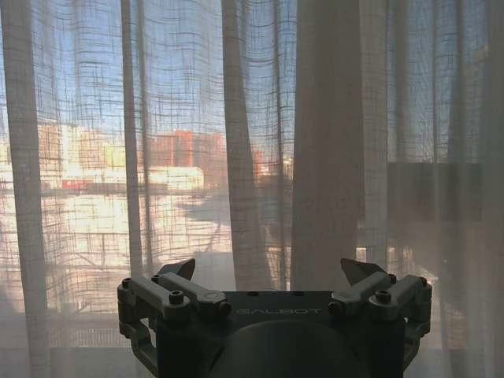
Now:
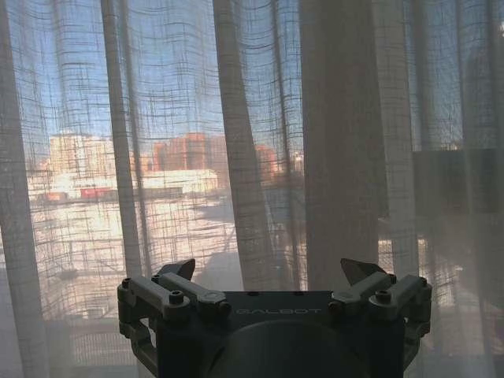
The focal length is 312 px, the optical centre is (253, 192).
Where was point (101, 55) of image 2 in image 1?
[115, 56]
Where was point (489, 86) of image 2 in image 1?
[457, 109]
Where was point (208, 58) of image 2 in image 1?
[213, 67]
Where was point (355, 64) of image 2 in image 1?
[344, 82]
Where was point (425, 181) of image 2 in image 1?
[399, 189]
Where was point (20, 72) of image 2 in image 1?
[40, 67]
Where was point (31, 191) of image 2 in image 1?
[43, 177]
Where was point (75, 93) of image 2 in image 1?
[89, 89]
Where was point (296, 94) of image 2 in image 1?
[291, 105]
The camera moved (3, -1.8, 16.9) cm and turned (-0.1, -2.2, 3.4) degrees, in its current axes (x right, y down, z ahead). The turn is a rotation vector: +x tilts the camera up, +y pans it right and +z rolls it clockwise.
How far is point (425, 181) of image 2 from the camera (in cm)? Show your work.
Match in image 1: (399, 189)
Lens distortion: small
Corrected for the turn = (399, 189) rotated by (0.1, 2.2, -3.4) degrees = (413, 179)
Shift in x = 413 - 425 = -12 px
Pixels from centre = 413 - 253 = 160 px
Depth = (focal length · move right - pixels from centre · move ahead) / shift = (312 · 3 - 160 · 16.9) / (-12) = (936 - 2704) / (-12) = -1768 / (-12) = 147.3 cm
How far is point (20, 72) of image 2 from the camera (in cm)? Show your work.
Match in image 1: (40, 67)
Lens distortion: small
Corrected for the turn = (40, 67) rotated by (0.1, 2.2, -3.4) degrees = (50, 82)
Shift in x = 50 - 20 = 30 px
Pixels from centre = 50 - 253 = -203 px
Depth = (focal length · move right - pixels from centre · move ahead) / shift = (312 · 3 - (-203) · 16.9) / 30 = (936 - (-3430.7)) / 30 = 4366.7 / 30 = 145.6 cm
